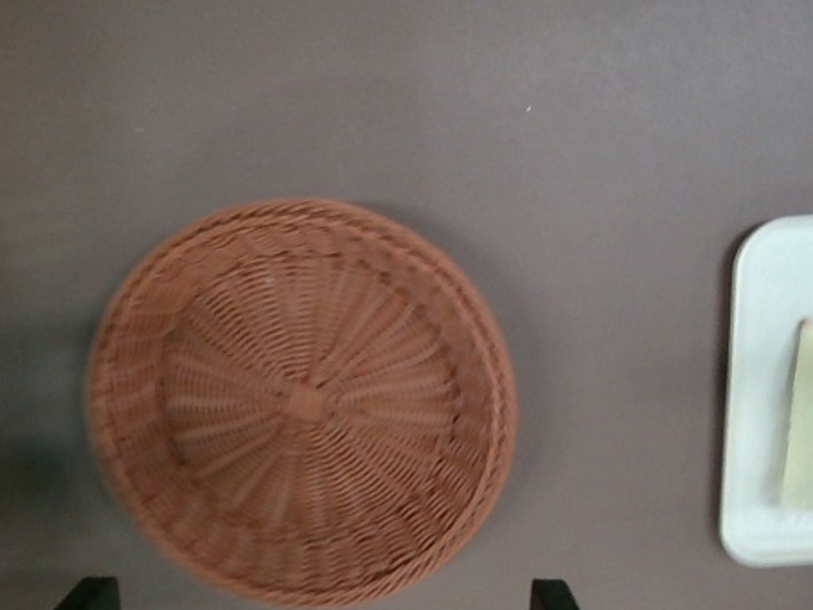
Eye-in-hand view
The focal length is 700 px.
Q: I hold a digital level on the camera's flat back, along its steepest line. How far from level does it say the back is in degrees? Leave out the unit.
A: 10
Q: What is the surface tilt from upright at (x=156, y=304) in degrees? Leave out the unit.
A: 33
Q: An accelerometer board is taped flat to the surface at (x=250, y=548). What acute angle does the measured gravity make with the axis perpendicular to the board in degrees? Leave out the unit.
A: 49
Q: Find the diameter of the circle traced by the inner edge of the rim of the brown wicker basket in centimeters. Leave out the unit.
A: 27.4
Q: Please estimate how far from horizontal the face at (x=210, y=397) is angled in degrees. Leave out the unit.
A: 1
